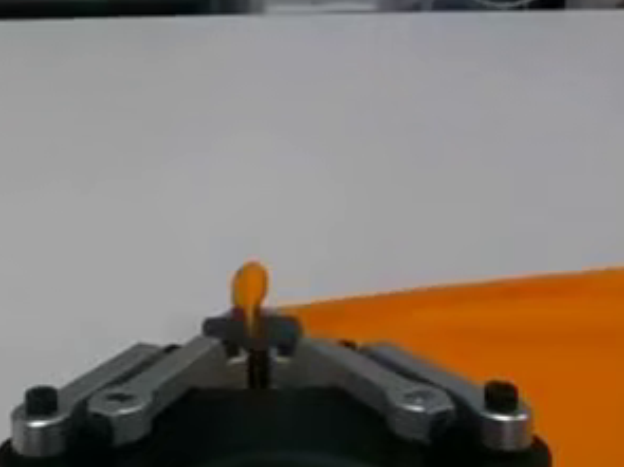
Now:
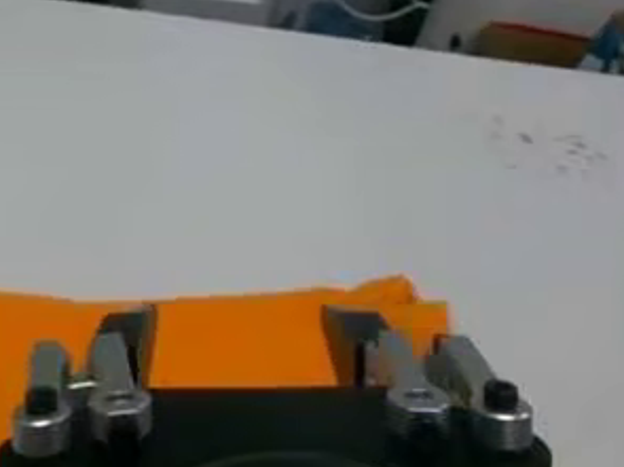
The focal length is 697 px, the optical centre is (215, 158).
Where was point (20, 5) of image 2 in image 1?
[151, 31]
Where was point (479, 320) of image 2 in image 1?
out of view
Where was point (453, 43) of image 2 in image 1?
hidden
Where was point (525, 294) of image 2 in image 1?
out of view
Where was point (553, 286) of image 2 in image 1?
out of view
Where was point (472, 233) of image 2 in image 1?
out of view
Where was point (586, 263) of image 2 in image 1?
out of view
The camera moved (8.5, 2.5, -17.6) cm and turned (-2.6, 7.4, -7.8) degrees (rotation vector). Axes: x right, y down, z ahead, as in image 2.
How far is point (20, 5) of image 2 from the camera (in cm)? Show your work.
Same point in image 1: (151, 31)
Lens distortion: small
With the camera's turn undone = (151, 31) rotated by (2.6, -7.4, 7.8) degrees = (79, -19)
Parallax in x = 79 − 20 = 59 px
Pixels from centre = 79 − 215 = -136 px
Depth = (focal length × move right − pixels from centre × move ahead) ÷ parallax = (697 × 8.5 − (-136) × (-17.6)) ÷ 59 = (5924.5 − 2393.6) ÷ 59 = 3530.9 ÷ 59 = 59.8 cm
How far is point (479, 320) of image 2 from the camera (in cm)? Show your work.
Same point in image 1: out of view, so can't triangulate
Depth by eye ≈ 40.4 cm
